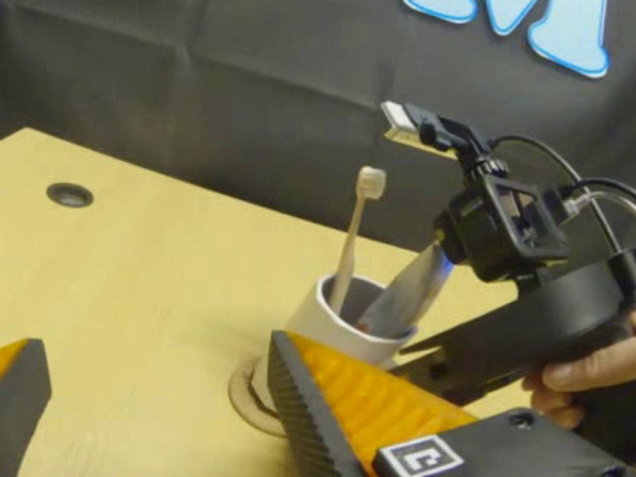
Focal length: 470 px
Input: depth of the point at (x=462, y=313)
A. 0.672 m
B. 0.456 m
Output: A.
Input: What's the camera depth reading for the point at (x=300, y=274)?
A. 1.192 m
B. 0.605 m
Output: B.
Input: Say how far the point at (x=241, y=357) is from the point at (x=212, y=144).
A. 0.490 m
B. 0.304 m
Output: A.
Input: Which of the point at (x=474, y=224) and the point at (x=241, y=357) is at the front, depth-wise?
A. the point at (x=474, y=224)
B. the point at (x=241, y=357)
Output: A.
